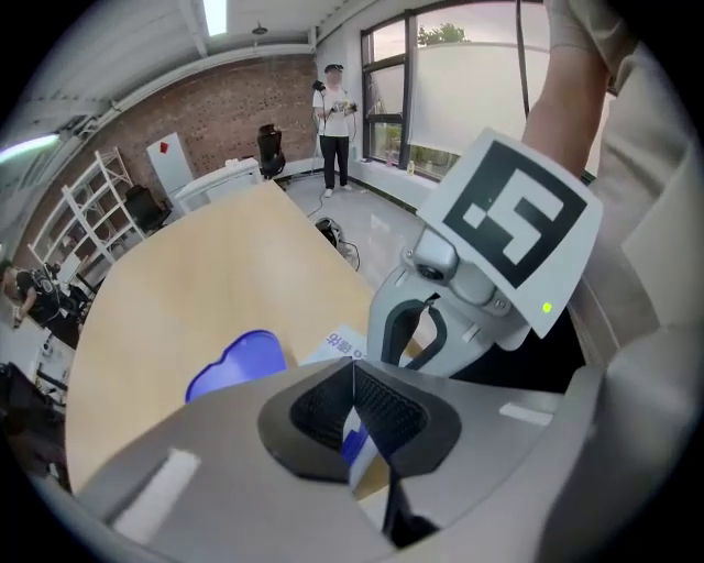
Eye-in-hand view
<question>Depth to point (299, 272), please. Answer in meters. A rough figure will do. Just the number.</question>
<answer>0.30</answer>
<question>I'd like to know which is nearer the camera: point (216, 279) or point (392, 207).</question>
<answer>point (216, 279)</answer>
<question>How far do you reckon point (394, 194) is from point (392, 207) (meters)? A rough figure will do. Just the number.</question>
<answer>0.20</answer>
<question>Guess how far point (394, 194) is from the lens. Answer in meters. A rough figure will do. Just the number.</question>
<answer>2.13</answer>
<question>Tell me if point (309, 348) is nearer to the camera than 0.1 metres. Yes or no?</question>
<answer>no</answer>
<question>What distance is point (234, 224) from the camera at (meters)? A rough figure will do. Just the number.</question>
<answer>0.44</answer>
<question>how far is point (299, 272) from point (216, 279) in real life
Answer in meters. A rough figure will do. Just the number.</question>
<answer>0.19</answer>
